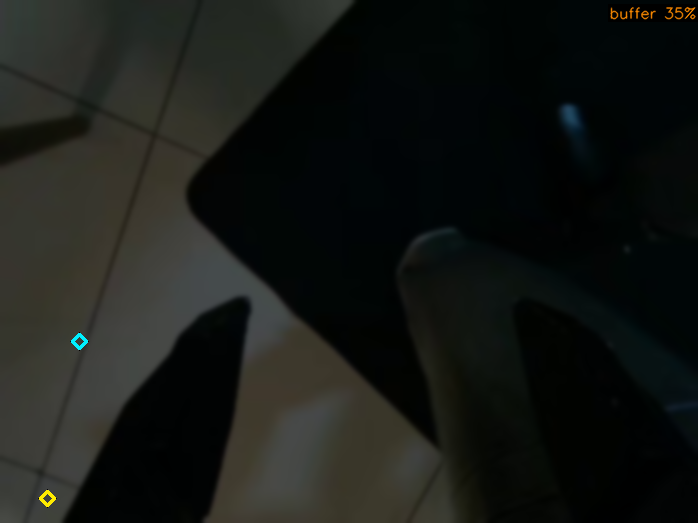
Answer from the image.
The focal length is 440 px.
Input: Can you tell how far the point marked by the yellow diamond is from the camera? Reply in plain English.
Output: About 807 millimetres.
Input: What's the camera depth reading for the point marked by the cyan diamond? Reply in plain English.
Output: It's 704 millimetres away.
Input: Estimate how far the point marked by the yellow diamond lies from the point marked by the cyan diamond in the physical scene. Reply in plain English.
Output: Roughly 344 millimetres in a straight line.
